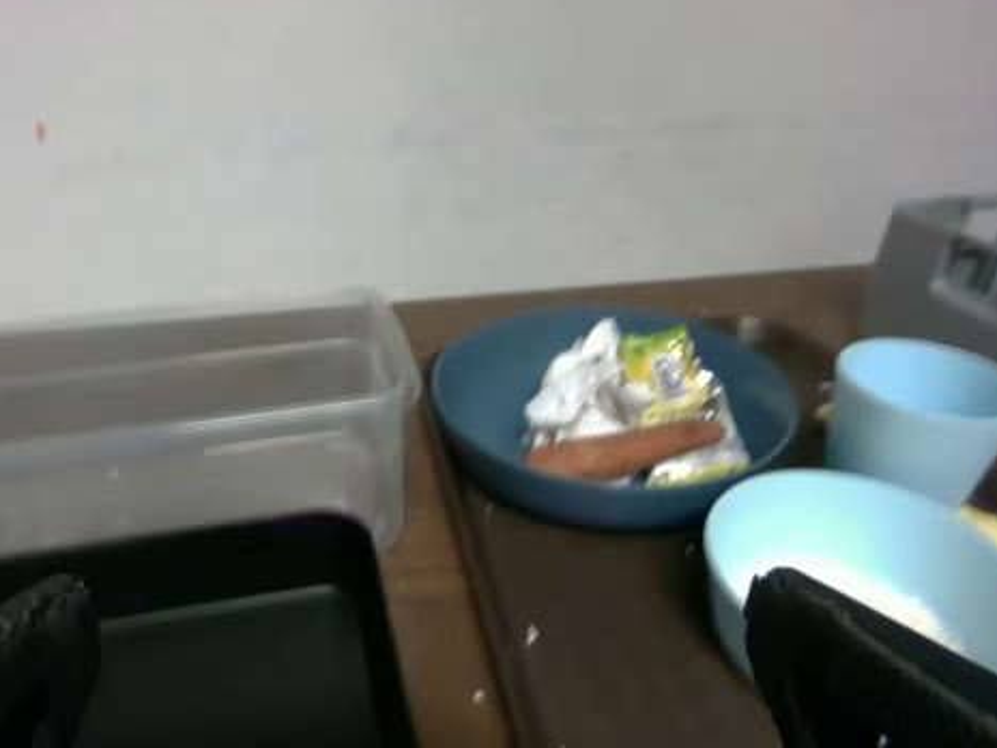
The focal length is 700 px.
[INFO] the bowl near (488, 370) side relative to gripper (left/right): Right
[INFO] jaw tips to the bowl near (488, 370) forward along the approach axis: 354 mm
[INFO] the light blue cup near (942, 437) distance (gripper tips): 318 mm
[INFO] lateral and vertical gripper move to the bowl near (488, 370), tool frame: 49 mm right and 142 mm down
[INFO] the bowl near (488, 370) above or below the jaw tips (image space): Above
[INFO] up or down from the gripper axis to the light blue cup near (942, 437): Down
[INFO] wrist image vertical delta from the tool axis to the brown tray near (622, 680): 177 mm down
